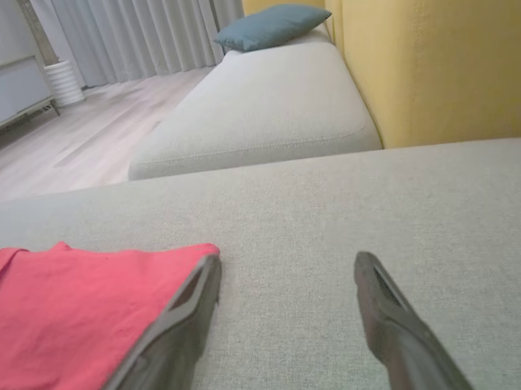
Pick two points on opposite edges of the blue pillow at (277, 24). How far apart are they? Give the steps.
True span ≈ 51.3 cm
Edge pixels: (223, 46), (320, 8)
Span in the image = √((320 - 223)² + (46 - 8)²) = 104 px
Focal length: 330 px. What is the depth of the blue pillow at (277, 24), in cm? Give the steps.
Depth = focal length × true span / span in the image = 330 × 51.3 / 104 = 162.8 cm
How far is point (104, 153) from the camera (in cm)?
182.3
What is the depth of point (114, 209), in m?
0.454
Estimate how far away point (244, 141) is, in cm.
68.6
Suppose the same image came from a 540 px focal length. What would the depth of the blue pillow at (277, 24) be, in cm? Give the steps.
Depth = focal length × true span / span in the image = 540 × 51.3 / 104 = 266.4 cm
